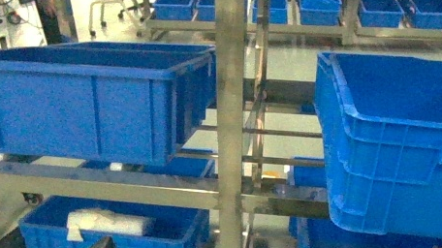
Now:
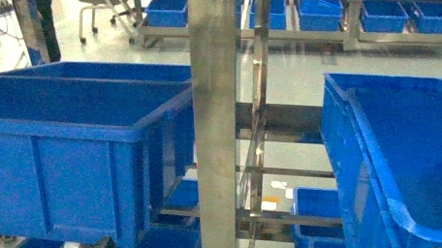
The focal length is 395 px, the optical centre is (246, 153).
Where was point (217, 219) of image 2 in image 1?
[229, 127]
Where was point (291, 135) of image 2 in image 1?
[289, 107]
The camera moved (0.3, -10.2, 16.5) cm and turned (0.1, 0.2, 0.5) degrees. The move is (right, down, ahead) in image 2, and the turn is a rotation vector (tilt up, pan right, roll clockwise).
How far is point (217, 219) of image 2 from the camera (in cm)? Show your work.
Same point in image 1: (229, 127)
Lens distortion: small
Corrected for the turn = (229, 127) rotated by (-0.1, -0.2, -0.5) degrees = (227, 128)
Parallax in y = 128 − 219 = -91 px
Pixels from centre = 128 − 153 = -25 px
Depth = (focal length × move down − pixels from centre × move ahead) ÷ parallax = (395 × (-10.2) − (-25) × 16.5) ÷ (-91) = (-4029 − (-412.5)) ÷ (-91) = -3616.5 ÷ (-91) = 39.7 cm
